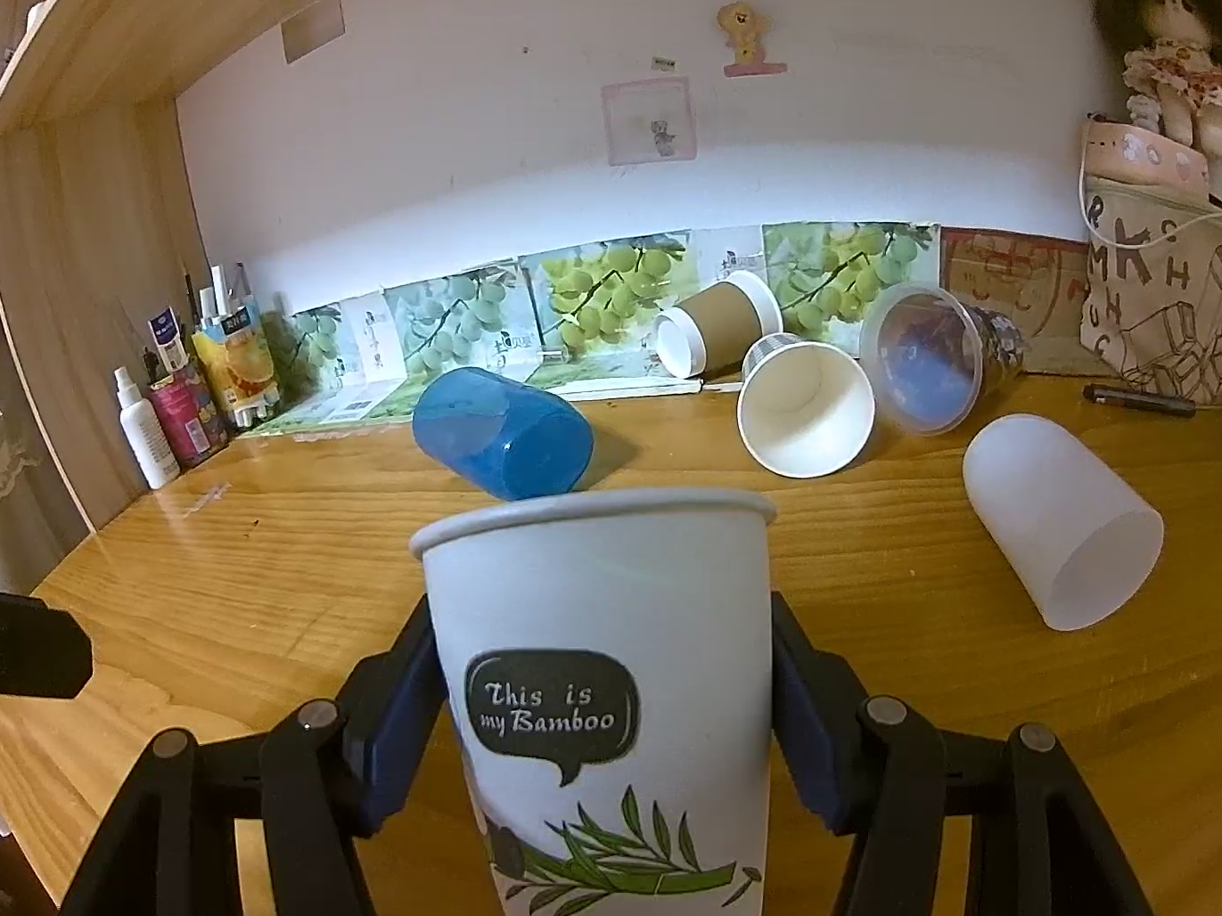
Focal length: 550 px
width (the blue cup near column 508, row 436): 2.4 in
